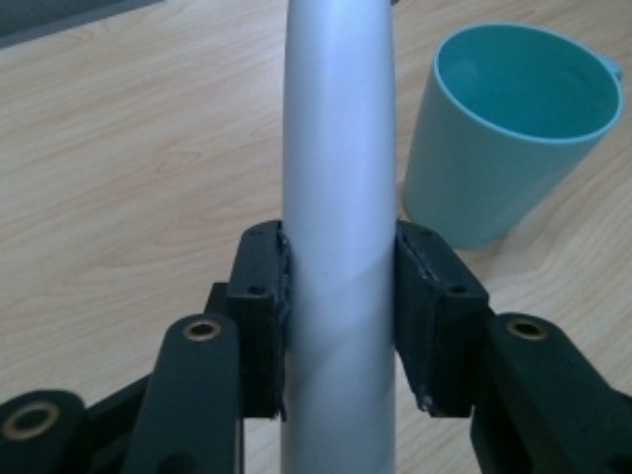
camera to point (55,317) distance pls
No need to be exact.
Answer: About 23 centimeters
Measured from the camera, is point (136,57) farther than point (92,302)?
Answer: Yep
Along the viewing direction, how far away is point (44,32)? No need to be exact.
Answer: About 125 centimeters
